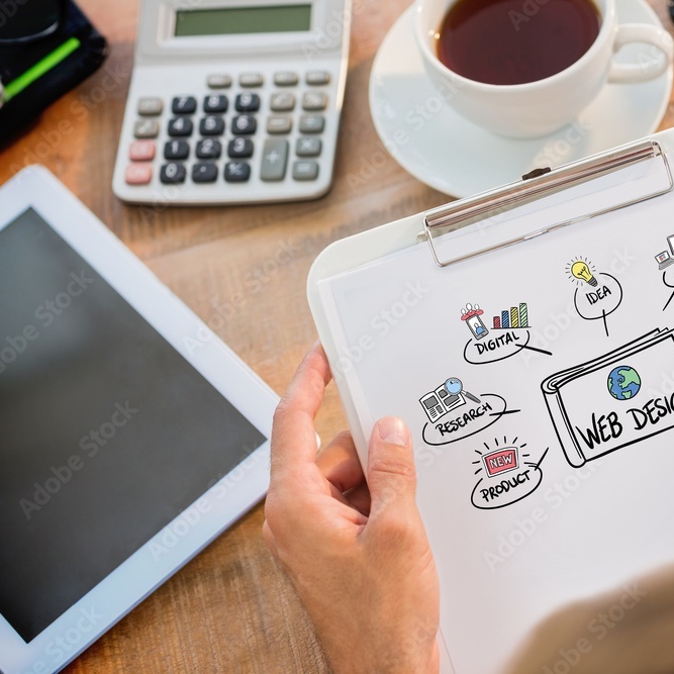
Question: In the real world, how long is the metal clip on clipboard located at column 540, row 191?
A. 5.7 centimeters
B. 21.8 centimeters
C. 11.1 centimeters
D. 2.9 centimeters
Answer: C.

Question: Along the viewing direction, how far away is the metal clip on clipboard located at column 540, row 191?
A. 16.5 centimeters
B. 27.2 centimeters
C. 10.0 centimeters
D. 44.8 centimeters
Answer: D.

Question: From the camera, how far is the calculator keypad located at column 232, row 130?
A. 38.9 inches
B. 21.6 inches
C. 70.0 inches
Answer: B.

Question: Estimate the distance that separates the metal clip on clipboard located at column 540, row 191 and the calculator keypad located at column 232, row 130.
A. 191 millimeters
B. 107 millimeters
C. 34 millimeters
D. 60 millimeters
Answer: A.

